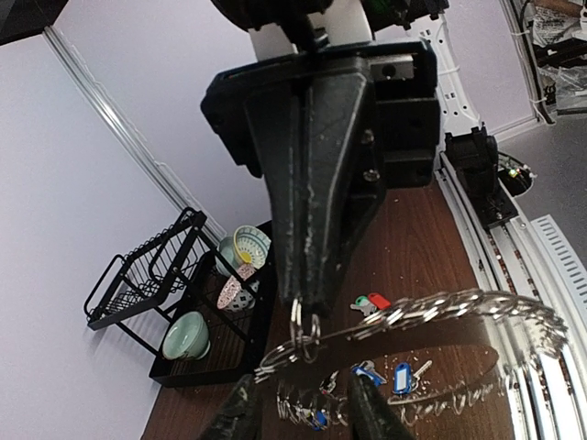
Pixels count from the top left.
Find the depth of pixel <141, 353>. Measure in cm. -> 62.5 cm
How far is pixel <344, 326> away from pixel <371, 203> in cm? -> 40.5 cm
Quick one: depth of pixel <344, 326> in cm? -> 49.2 cm
Give the depth of pixel <407, 238> relative to the camera. Measure in cm. -> 56.4 cm
Pixel <371, 203> vs pixel <130, 405>: is the first one nearer the camera? True or false? -> true
